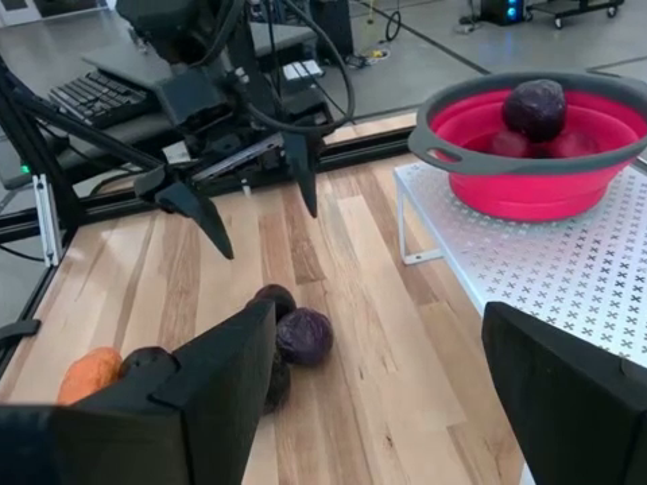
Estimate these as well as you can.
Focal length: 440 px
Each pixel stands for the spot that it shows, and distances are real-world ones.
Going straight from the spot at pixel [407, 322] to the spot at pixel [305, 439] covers 17.2 cm.
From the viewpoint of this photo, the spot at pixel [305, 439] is 40.4 cm away.
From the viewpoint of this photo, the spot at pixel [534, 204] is 35.5 cm away.
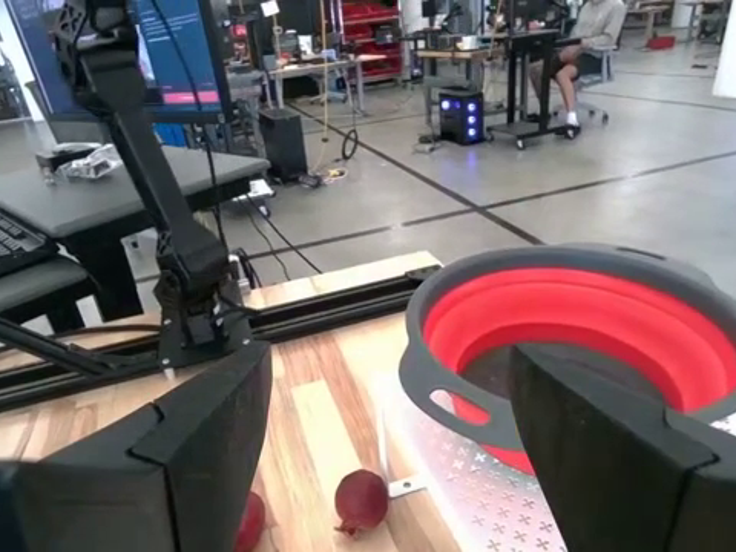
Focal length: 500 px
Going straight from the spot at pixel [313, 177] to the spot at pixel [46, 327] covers 351.3 cm.
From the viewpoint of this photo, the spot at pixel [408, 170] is 436.7 cm away.
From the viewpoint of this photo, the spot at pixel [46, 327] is 81.1 cm away.
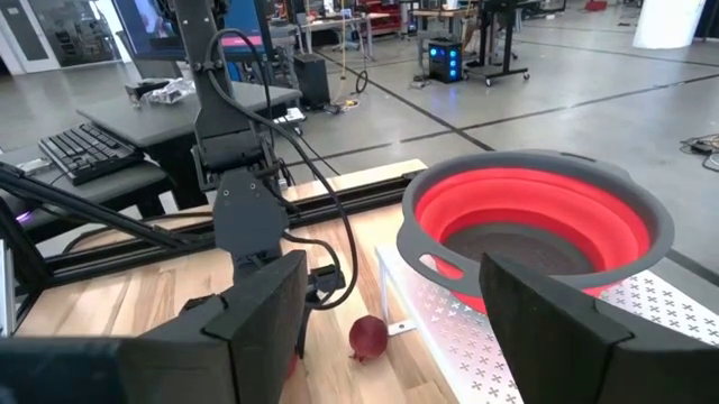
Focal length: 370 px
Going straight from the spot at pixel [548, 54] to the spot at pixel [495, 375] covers 615.6 cm.
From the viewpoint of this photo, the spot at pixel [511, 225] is 39.0 cm away.
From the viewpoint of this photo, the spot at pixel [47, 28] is 508.9 cm away.
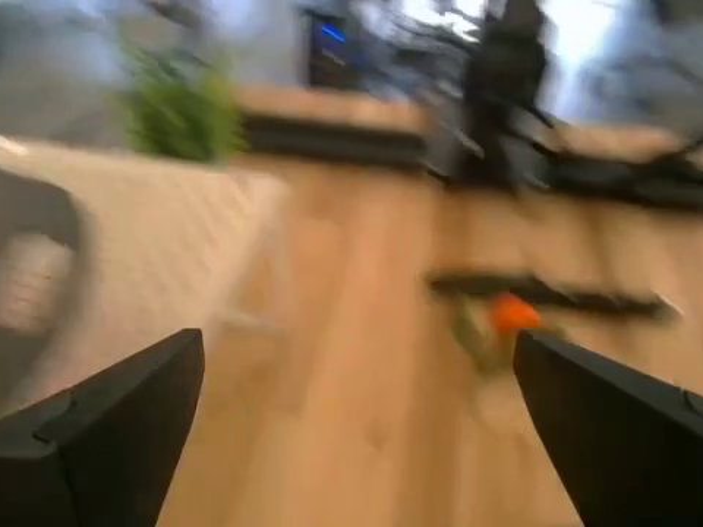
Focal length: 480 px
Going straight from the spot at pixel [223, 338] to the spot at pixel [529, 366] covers 29.7 cm.
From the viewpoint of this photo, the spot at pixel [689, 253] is 45.9 cm away.
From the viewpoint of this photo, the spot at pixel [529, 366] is 10.3 cm away.
